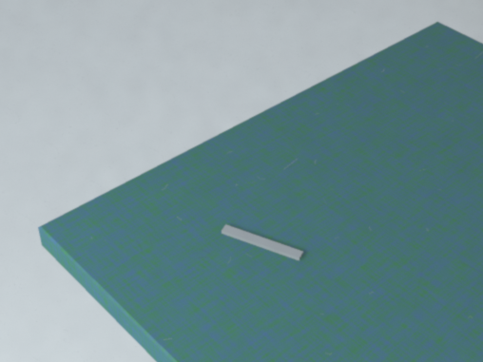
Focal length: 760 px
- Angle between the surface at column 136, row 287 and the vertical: 90°
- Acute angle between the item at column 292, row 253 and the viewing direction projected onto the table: 67°
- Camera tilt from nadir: 49°
